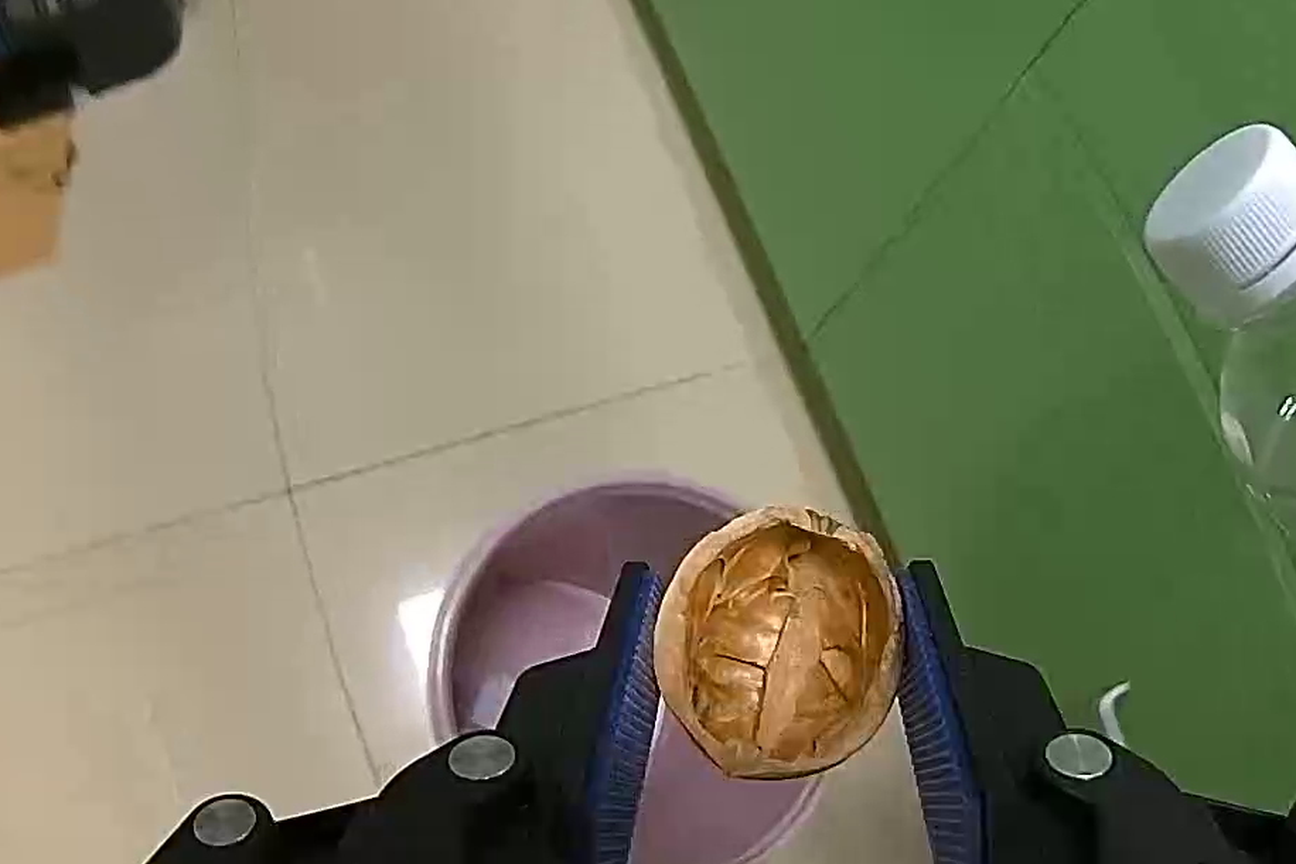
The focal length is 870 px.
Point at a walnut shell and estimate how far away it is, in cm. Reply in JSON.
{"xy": [780, 620], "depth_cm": 11.4}
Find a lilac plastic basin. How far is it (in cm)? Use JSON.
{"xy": [528, 594], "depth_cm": 55.2}
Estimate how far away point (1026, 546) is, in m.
0.56
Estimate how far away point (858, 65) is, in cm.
58.3
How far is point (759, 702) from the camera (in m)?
0.11
